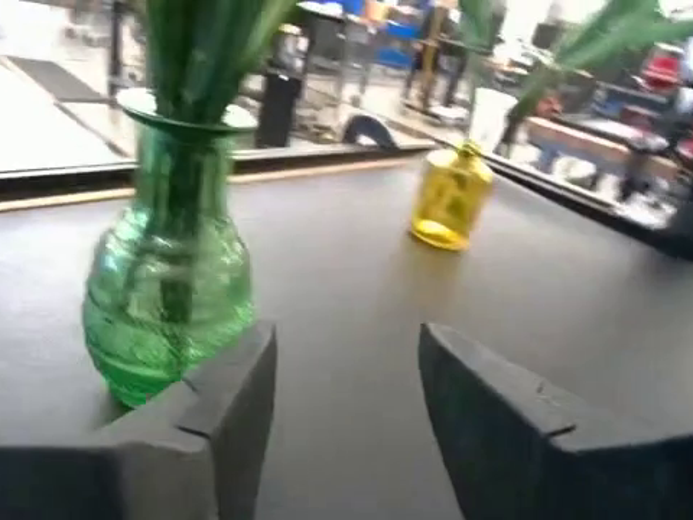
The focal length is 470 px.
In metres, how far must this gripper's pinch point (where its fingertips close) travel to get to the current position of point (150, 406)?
0.054

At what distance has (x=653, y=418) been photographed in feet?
1.027

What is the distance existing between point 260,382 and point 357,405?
183mm

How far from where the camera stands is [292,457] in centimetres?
21.5

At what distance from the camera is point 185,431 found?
2.27 inches

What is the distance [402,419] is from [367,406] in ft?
0.064

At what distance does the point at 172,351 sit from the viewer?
19.4 cm

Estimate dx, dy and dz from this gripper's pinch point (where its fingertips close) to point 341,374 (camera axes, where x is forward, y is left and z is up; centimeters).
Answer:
(16.3, 0.5, -4.7)

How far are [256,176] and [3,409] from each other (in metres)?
0.365

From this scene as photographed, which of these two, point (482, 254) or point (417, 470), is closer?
point (417, 470)

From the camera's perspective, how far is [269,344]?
9.0 cm

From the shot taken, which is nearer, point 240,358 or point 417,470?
point 240,358

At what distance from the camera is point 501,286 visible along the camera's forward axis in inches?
16.78

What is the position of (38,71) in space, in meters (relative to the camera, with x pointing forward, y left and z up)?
(3.715, 2.588, 1.584)

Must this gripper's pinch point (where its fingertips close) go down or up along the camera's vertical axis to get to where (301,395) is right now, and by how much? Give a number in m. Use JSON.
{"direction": "down", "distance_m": 0.053}

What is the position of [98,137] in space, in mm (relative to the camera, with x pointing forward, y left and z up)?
(2939, 1623, 800)

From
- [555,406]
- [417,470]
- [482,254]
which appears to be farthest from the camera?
[482,254]

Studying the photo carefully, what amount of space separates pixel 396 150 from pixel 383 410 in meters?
0.521

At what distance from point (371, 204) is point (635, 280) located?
28.9cm

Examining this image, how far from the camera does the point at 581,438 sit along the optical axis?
2.35 inches

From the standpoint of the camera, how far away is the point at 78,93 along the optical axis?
349.3 centimetres

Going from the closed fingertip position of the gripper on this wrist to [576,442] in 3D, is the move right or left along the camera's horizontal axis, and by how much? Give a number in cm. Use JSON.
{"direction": "right", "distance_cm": 2.6}

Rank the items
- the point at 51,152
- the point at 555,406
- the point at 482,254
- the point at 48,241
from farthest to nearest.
the point at 51,152 > the point at 482,254 > the point at 48,241 > the point at 555,406

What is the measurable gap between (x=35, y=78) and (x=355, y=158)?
4046 millimetres

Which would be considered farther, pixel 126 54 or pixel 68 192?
pixel 126 54

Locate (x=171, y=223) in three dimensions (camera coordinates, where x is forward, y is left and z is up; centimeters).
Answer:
(18.1, 7.0, 1.5)

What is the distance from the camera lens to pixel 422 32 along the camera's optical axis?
179.81 inches
